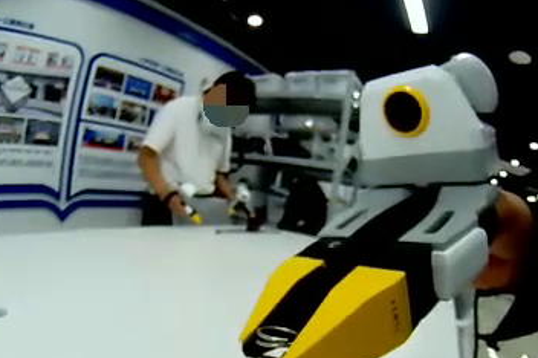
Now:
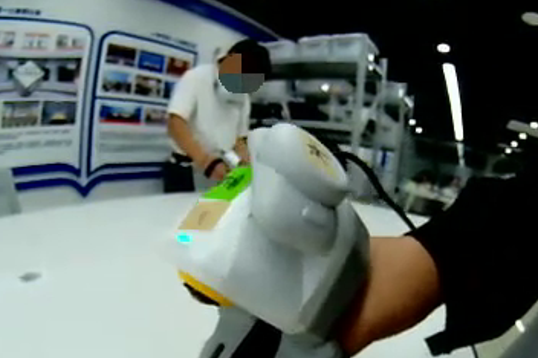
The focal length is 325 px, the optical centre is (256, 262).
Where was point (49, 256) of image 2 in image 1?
[18, 290]
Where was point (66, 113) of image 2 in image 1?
[49, 134]
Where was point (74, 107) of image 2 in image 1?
[57, 128]
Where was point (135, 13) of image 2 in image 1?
[126, 36]
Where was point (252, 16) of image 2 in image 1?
[241, 47]
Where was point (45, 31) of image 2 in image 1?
[36, 46]
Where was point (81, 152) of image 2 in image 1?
[62, 175]
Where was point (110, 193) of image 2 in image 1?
[88, 220]
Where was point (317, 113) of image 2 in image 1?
[299, 150]
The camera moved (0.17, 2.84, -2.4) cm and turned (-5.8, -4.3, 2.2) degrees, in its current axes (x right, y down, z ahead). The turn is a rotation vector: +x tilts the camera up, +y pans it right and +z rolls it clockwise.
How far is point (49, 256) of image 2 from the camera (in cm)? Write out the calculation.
Match in image 1: (18, 290)
Lens distortion: too large to triangulate
Estimated depth ≈ 53.5 cm
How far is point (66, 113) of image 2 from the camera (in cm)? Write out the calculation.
Match in image 1: (49, 134)
Lens distortion: too large to triangulate
Estimated depth ≈ 183.1 cm
